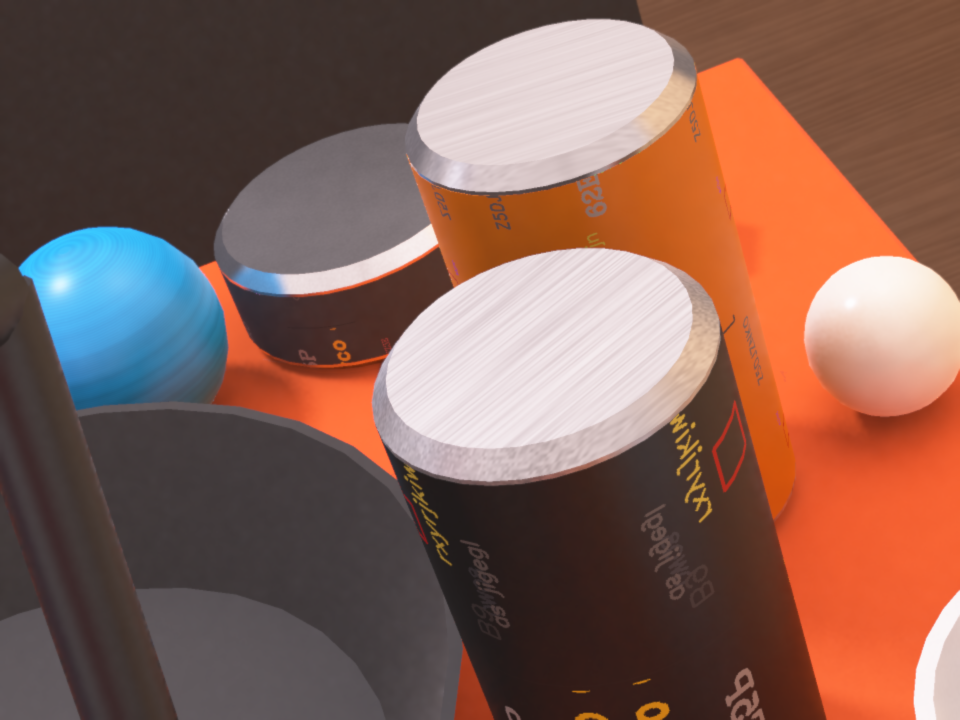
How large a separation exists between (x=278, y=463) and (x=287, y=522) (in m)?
0.015

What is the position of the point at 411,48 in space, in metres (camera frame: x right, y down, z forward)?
(-0.029, -0.131, 0.876)

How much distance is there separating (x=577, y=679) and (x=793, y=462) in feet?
0.463

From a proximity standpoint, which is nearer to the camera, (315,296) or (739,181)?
(315,296)

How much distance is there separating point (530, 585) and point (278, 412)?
0.786ft

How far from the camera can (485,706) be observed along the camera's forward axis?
0.486m

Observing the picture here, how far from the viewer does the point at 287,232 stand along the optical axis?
0.612 meters

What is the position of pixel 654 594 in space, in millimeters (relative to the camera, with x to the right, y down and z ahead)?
(31, 42, 376)

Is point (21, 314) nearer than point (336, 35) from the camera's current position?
Yes

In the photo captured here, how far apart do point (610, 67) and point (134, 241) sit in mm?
179

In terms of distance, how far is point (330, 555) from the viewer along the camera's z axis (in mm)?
510

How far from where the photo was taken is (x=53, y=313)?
1.845 feet

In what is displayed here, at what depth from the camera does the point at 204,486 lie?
536 millimetres

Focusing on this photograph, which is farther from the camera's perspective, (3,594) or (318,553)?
(3,594)

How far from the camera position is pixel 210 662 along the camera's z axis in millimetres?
519

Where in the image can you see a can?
(332, 251)

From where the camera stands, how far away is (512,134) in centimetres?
44.3

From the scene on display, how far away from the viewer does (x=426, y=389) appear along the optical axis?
379 millimetres
